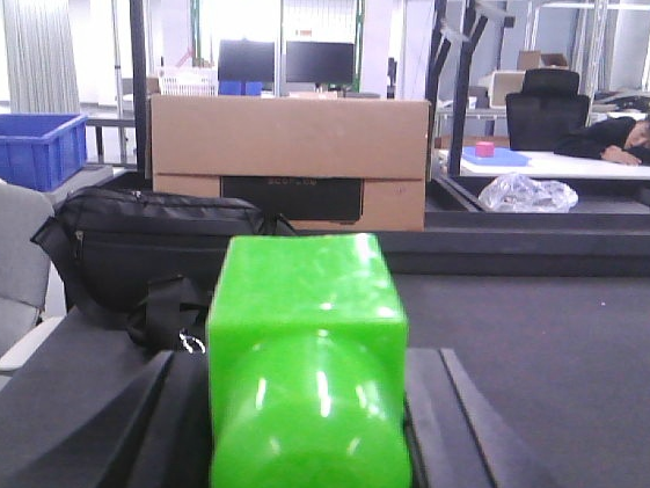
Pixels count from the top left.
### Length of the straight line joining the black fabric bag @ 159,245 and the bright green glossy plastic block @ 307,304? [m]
0.684 metres.

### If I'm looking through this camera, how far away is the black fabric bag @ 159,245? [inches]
29.1 inches.

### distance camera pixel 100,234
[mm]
735 millimetres.

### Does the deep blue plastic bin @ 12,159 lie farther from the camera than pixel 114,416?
Yes.

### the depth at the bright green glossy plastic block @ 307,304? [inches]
3.5 inches.

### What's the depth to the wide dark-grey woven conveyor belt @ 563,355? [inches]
29.0 inches.

